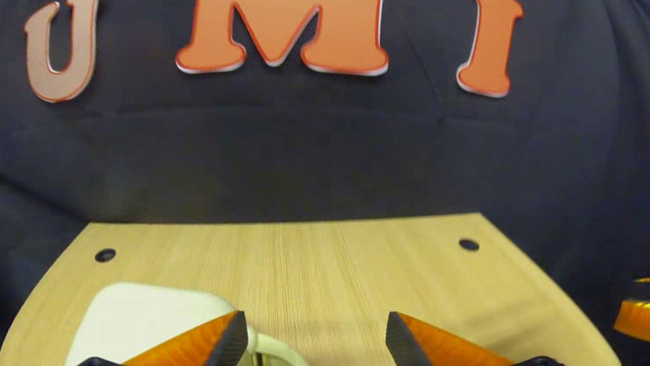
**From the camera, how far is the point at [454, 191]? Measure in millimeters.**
I'd say 565 mm.

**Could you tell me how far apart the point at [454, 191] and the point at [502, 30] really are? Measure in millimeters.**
It comes to 395 mm.

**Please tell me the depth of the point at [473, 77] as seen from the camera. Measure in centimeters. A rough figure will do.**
About 42 cm from the camera.

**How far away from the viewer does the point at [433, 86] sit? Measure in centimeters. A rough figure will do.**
It's roughly 45 cm from the lens.

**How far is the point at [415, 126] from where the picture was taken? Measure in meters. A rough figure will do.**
That's 0.49 m.

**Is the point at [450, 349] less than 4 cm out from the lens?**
No

